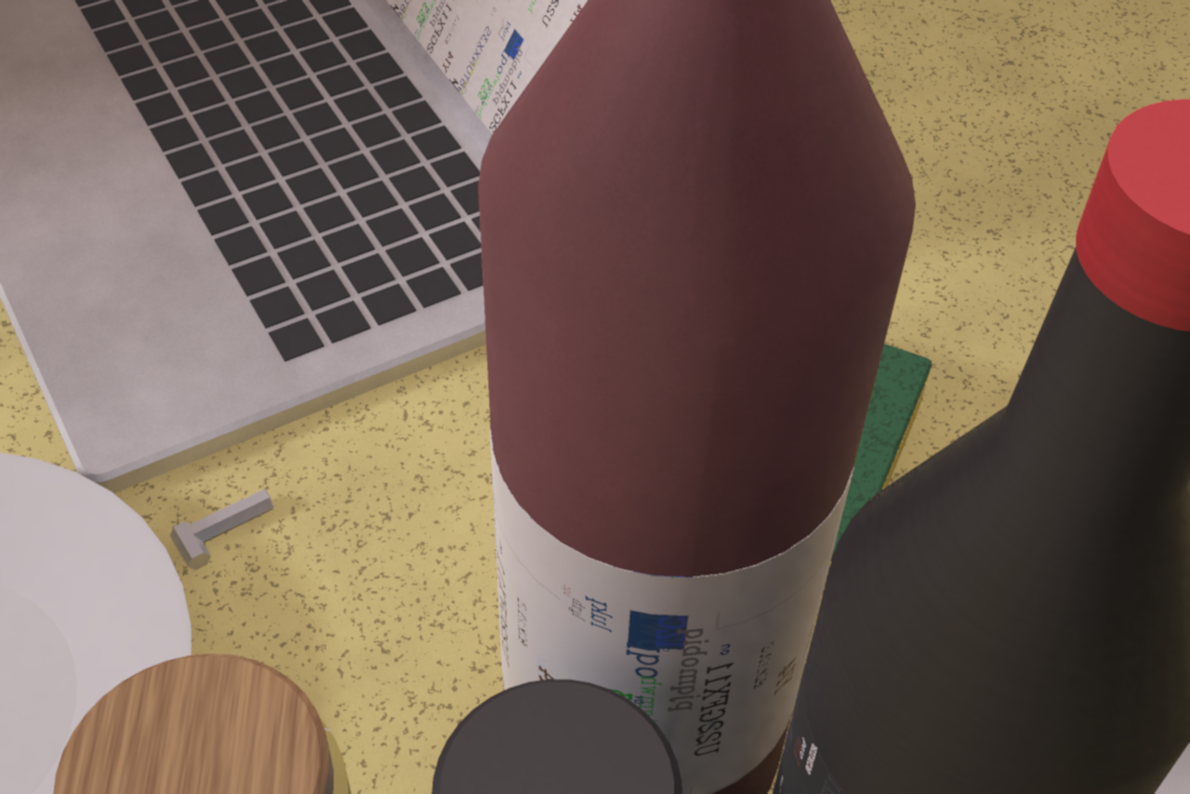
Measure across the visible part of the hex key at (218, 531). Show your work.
Actual size: about 3.6 cm
Edge pixels: (179, 551), (273, 504)
Apparent size = sqrt((273 - 179)^2 + (551 - 504)^2) = 105 px
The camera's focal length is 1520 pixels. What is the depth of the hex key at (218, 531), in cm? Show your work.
Distance = focal length * actual size / apparent size = 1520 * 3.6 / 105 = 52.1 cm
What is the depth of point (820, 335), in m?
0.286
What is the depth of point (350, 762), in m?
0.476
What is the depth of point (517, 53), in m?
0.624
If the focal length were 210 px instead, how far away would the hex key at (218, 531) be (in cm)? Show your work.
Distance = focal length * actual size / apparent size = 210 * 3.6 / 105 = 7.2 cm
